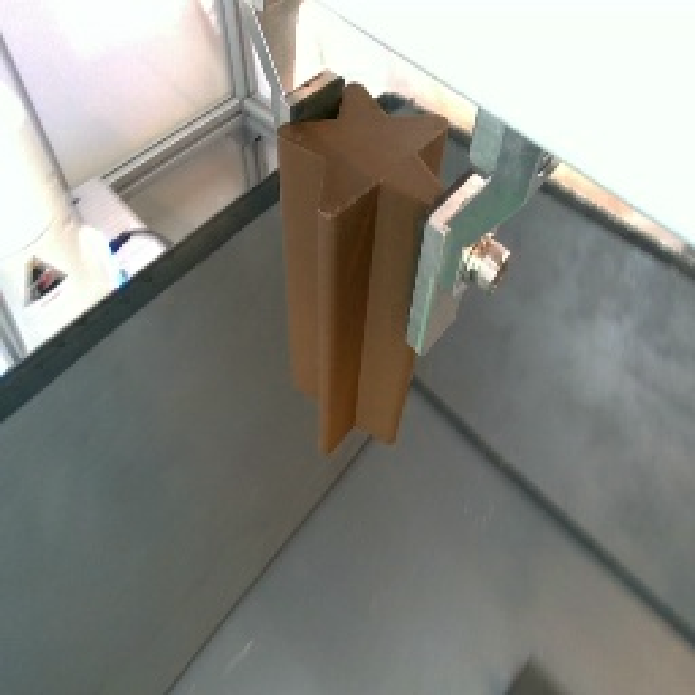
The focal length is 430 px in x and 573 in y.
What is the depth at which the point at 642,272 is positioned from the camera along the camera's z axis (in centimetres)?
39.3

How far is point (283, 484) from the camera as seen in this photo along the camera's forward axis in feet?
1.345

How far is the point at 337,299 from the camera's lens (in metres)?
0.130

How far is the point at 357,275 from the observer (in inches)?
5.16

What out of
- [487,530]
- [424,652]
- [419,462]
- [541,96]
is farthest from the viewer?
[419,462]

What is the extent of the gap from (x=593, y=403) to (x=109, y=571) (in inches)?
17.41

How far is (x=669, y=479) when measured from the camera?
1.243ft

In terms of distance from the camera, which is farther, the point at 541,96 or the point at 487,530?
the point at 487,530

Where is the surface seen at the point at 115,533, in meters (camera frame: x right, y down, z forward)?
(-0.176, 0.108, 0.332)

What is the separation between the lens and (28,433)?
30.3 centimetres

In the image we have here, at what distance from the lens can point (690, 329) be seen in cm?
37.5

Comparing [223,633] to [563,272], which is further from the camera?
[563,272]

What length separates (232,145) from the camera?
0.900 metres

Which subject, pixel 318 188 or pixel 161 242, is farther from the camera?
pixel 161 242

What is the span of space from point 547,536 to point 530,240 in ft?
0.743

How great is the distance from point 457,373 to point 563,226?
15.5cm

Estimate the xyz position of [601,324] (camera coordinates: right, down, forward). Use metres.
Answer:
(0.253, -0.019, 0.408)

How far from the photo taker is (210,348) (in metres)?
0.372

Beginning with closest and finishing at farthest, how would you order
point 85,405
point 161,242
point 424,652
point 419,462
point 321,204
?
point 321,204 → point 85,405 → point 424,652 → point 419,462 → point 161,242

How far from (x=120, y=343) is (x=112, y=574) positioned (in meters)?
0.136

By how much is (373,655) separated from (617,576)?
0.240 m

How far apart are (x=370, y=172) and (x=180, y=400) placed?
28.4 cm

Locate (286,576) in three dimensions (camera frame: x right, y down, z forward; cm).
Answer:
(-5.0, 16.2, 40.4)
